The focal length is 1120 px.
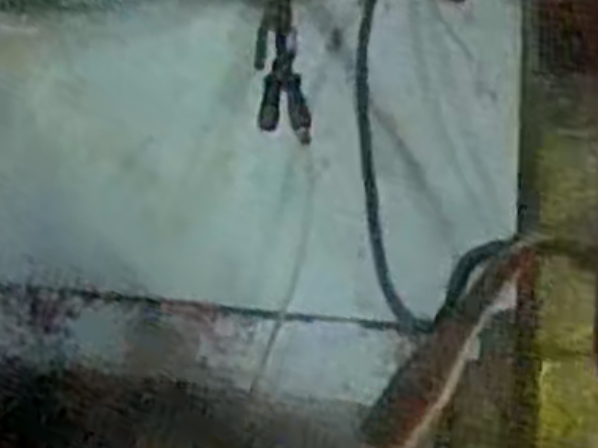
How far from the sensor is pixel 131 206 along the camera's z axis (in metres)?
1.990

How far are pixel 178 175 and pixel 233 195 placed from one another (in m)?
0.102

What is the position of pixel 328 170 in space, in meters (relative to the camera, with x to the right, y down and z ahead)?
(0.040, -0.074, 1.550)

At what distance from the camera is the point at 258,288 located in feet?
6.542

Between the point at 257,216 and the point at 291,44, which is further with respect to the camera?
the point at 257,216

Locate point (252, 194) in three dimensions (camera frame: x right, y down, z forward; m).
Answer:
(-0.078, -0.051, 1.914)

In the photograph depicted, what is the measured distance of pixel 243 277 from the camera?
1995mm

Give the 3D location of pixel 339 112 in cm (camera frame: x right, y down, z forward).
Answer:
(5.6, -15.5, 156.2)

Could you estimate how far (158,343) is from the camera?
2094 millimetres

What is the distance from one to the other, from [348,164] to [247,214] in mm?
424

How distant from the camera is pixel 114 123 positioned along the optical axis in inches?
75.59

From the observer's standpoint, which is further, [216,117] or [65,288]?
[65,288]

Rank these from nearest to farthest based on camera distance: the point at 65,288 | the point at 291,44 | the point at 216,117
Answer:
the point at 291,44 < the point at 216,117 < the point at 65,288

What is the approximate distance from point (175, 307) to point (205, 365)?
0.119 metres

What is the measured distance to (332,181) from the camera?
1.549 meters

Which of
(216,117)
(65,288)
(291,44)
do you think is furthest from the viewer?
(65,288)

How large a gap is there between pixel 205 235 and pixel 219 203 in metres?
0.069

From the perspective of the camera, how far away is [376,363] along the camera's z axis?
1.966 metres

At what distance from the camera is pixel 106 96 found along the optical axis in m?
1.900

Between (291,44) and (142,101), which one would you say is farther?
(142,101)

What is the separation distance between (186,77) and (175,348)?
20.26 inches

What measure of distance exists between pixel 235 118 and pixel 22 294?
610 mm

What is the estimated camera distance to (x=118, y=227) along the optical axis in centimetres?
202.7
